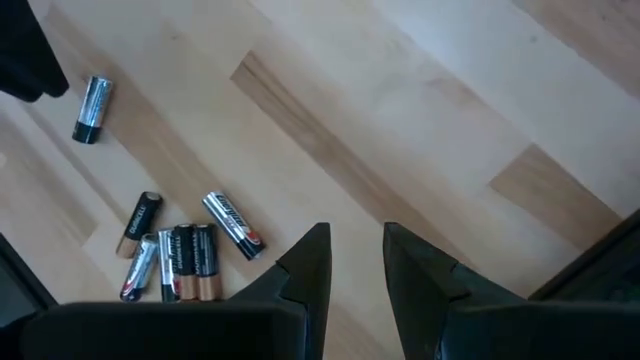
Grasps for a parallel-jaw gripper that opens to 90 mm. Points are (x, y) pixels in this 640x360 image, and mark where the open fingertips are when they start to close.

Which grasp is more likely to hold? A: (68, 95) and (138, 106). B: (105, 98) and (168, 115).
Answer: A

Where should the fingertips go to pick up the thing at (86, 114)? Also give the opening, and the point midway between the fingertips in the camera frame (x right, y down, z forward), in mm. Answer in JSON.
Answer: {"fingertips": [[83, 95], [120, 114]], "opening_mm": 37, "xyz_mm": [-159, -57, 232]}

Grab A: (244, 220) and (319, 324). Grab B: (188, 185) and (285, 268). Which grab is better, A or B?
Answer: B

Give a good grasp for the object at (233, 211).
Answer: [[192, 177], [284, 271]]

